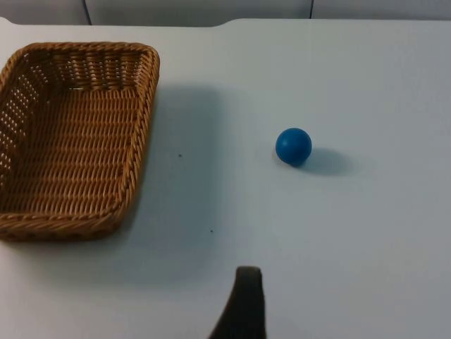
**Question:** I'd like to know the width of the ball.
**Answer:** Best guess: 42 millimetres.

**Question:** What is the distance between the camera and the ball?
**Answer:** Depth: 496 millimetres.

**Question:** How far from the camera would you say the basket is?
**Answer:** 552 millimetres or so.

